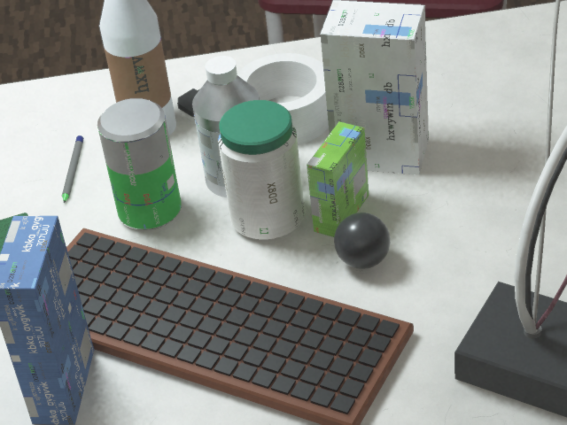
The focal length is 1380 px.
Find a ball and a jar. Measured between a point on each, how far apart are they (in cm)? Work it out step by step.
Ball: pixel (361, 240), depth: about 128.5 cm
Jar: pixel (261, 169), depth: about 129.8 cm
Offset in the image plane: about 11.4 cm
Depth offset = 129.8 - 128.5 = 1.3 cm
Total distance = sqrt(offset in the image plane^2 + depth offset^2) = sqrt(11.4^2 + 1.3^2) = 11.5 cm
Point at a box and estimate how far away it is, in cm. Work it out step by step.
Position in the image: (337, 178)
Edges: (334, 128), (340, 221)
Size in pixels = sqrt((340 - 334)^2 + (221 - 128)^2) = 93 px
True size: about 9.1 cm
Depth = focal length * true size / size in pixels = 1380 * 9.1 / 93 = 135.0 cm
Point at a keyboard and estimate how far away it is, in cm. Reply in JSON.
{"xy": [234, 330], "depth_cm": 125.3}
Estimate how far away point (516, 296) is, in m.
1.15
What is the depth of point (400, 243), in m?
1.34
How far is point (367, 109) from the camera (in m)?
1.38
